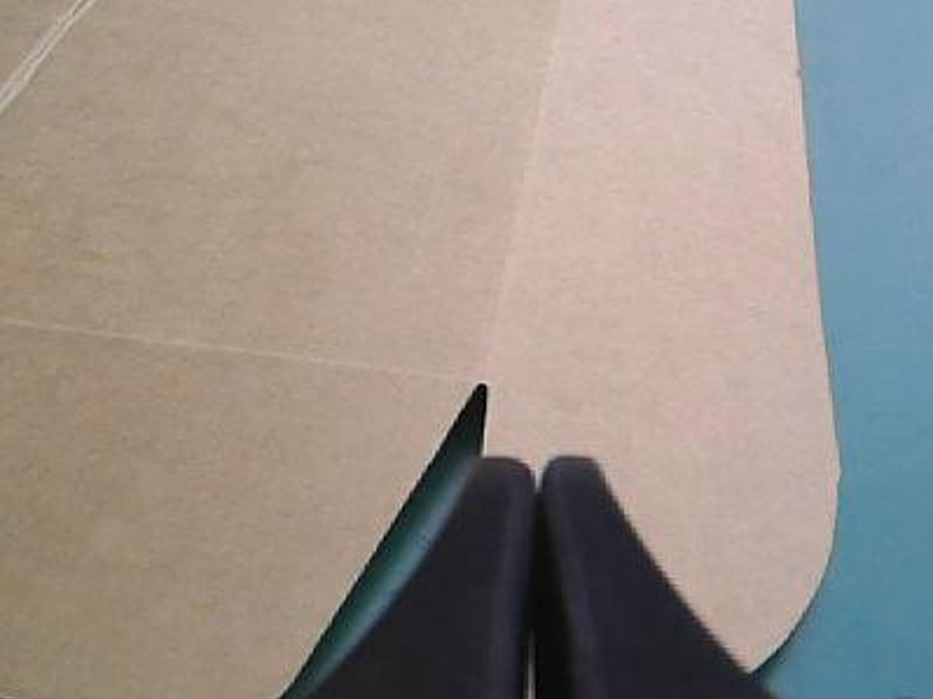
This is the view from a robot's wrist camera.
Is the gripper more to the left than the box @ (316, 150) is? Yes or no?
No
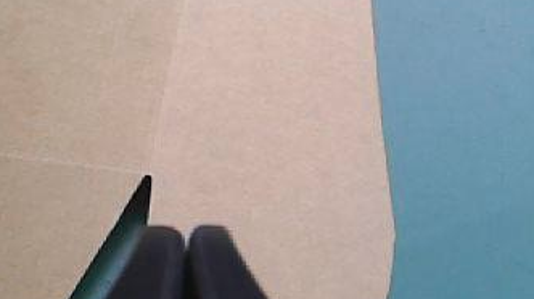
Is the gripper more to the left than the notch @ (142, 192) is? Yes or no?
No
